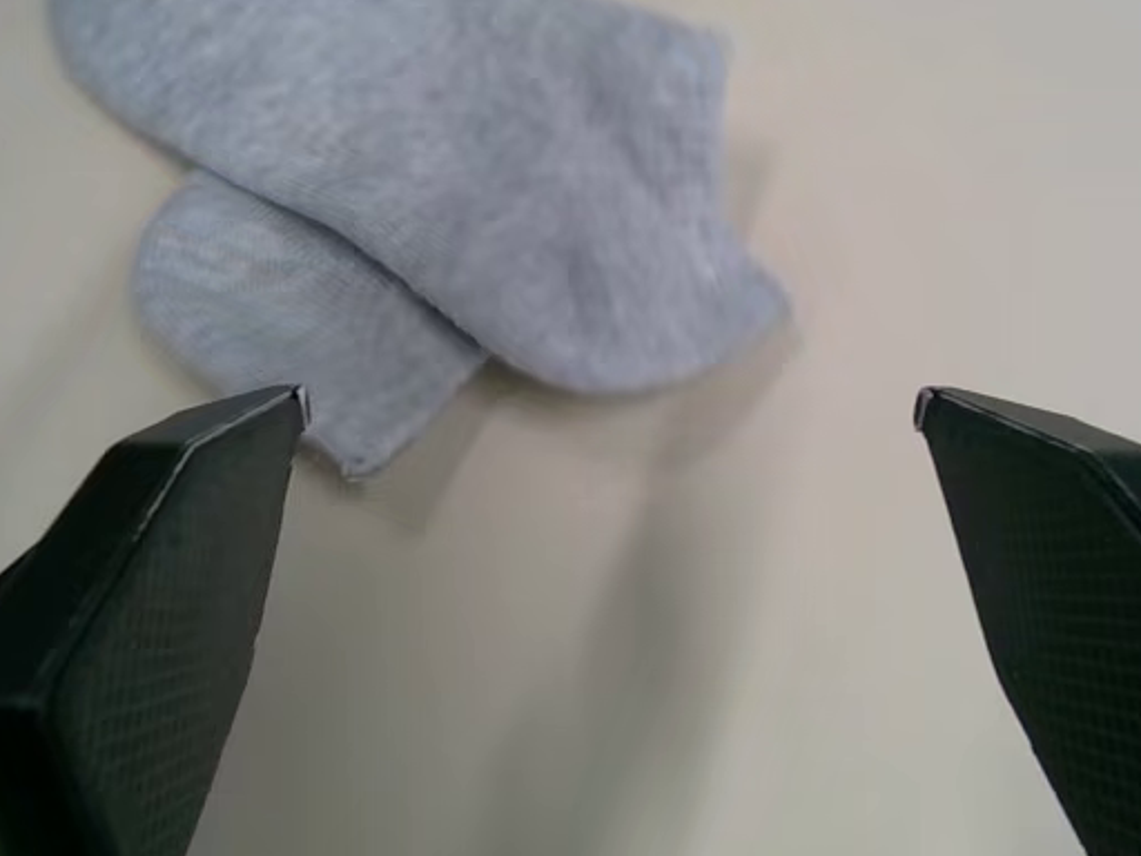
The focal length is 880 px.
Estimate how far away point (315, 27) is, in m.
0.19
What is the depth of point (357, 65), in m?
0.19
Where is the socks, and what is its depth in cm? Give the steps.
Location: (413, 170)
Endpoints: (179, 190), (691, 29)
Size in pixels = sqrt((691 - 179)**2 + (190 - 29)**2) = 537 px
True size ~ 11.4 cm
Depth = focal length * true size / size in pixels = 880 * 11.4 / 537 = 18.7 cm
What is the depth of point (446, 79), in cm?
18.5
